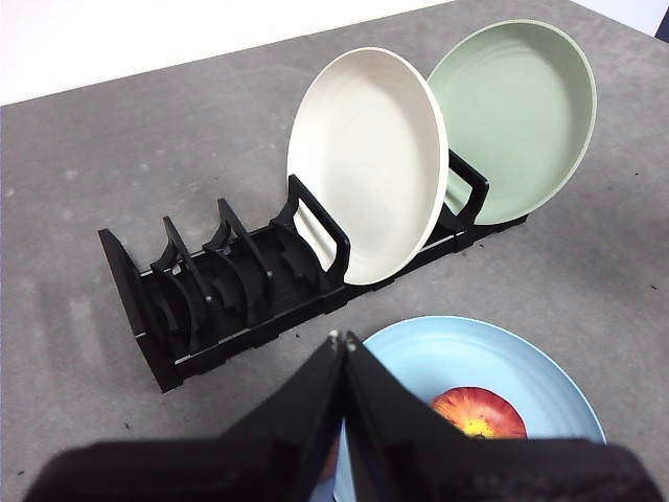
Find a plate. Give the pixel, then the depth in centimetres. 544,370, 37.6 centimeters
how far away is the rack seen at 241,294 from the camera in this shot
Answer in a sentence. That's 41.6 centimeters.
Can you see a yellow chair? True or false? false
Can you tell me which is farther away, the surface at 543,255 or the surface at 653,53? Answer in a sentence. The surface at 653,53 is more distant.
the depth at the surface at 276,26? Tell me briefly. 77.2 centimeters.
